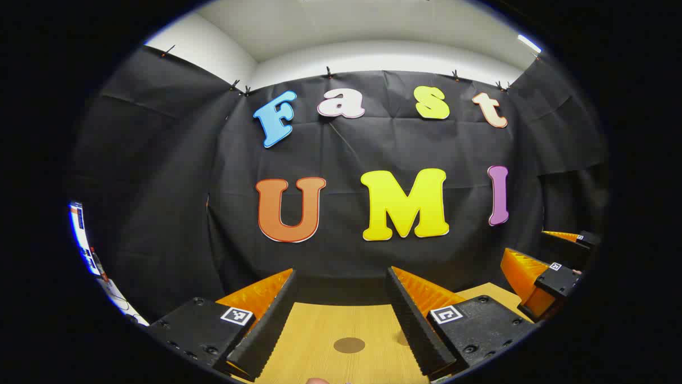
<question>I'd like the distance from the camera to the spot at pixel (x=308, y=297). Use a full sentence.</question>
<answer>The estimated depth of the spot at pixel (x=308, y=297) from the camera is 67 centimeters.</answer>
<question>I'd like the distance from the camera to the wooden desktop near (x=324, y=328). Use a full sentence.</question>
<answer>The estimated depth of the wooden desktop near (x=324, y=328) from the camera is 46 centimeters.</answer>
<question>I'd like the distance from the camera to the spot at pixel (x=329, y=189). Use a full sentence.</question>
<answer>The estimated depth of the spot at pixel (x=329, y=189) from the camera is 77 centimeters.</answer>
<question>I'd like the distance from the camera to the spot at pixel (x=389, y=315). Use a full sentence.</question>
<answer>The estimated depth of the spot at pixel (x=389, y=315) from the camera is 54 centimeters.</answer>
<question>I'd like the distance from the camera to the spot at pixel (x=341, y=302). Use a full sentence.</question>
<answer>The estimated depth of the spot at pixel (x=341, y=302) from the camera is 67 centimeters.</answer>
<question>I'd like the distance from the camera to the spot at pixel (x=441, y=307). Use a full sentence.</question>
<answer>The estimated depth of the spot at pixel (x=441, y=307) from the camera is 7 centimeters.</answer>
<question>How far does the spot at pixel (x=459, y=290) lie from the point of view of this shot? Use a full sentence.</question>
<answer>By my estimate, the spot at pixel (x=459, y=290) is 61 centimeters from the camera.</answer>
